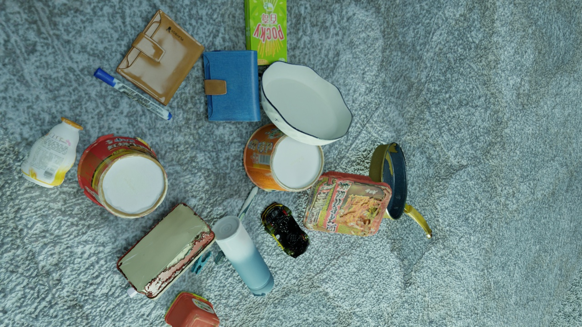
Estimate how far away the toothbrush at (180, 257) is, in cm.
83.4
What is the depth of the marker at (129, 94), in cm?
72.6
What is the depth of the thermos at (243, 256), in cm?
89.5
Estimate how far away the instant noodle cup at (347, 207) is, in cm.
97.7
